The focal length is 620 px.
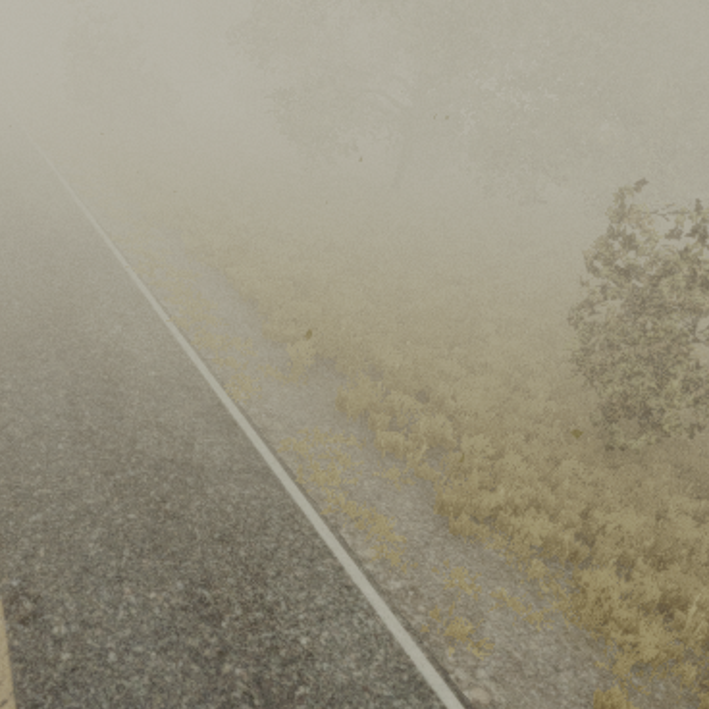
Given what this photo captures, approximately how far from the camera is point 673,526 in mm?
8430

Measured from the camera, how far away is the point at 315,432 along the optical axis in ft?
30.8

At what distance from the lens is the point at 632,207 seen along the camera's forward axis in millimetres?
10447

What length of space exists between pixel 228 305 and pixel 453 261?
865 centimetres

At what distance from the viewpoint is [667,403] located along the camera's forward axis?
404 inches

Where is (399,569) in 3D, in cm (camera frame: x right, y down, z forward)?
(52, 255, 713)

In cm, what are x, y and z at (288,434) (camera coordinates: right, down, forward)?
(-105, 126, 938)

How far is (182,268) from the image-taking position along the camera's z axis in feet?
51.0

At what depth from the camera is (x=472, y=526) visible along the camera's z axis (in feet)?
26.1

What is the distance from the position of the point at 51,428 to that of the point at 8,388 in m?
1.29

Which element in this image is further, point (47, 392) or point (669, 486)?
point (669, 486)

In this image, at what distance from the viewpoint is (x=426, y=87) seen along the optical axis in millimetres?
27724

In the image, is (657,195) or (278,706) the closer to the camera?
(278,706)

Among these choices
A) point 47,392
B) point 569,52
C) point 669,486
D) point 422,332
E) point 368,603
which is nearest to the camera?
point 368,603

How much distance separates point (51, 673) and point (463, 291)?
47.2ft

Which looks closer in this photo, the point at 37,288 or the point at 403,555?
the point at 403,555

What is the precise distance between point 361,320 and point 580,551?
24.8 feet

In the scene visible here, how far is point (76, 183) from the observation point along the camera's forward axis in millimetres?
21704

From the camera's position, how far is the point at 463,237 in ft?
72.5

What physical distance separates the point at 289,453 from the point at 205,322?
193 inches

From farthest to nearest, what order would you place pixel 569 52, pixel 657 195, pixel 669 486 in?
pixel 657 195 → pixel 569 52 → pixel 669 486

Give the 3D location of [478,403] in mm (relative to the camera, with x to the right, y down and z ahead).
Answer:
(2158, 925, 11202)
